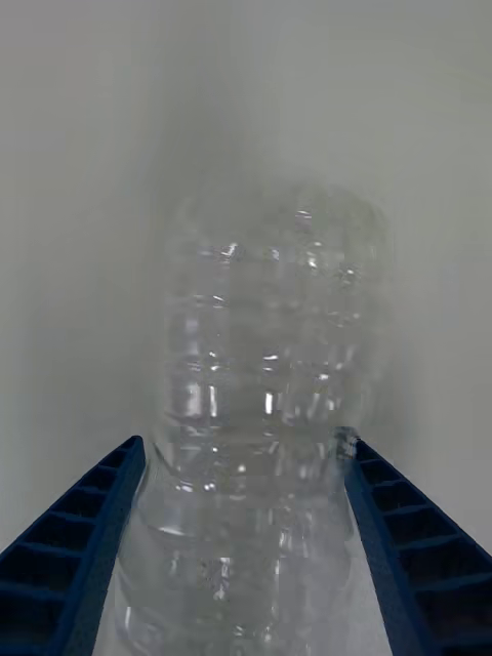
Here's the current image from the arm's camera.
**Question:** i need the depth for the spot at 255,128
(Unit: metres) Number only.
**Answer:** 0.156

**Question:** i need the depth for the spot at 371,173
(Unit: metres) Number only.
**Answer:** 0.152

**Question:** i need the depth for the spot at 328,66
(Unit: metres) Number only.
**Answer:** 0.155

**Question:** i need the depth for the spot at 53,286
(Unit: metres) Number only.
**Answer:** 0.151

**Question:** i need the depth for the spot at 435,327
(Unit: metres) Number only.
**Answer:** 0.145

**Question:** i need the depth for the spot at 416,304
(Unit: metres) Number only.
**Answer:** 0.147

